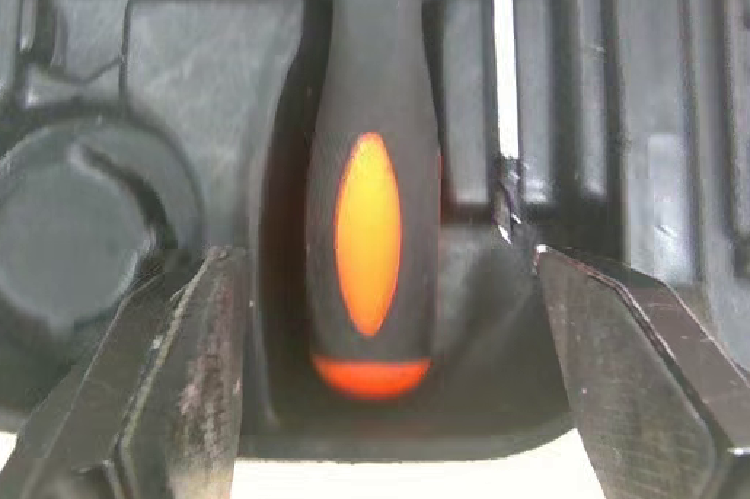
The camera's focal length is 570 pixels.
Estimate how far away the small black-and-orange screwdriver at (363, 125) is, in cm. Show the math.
True span ≈ 2.2 cm
Edges: (316, 124), (436, 127)
Apparent span = √((436 − 316)² + (127 − 124)²) = 120 px
Depth = focal length × true span ÷ apparent span = 570 × 2.2 ÷ 120 = 10.4 cm
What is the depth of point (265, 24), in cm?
11.0
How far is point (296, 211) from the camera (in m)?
0.109
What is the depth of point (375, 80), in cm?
10.3
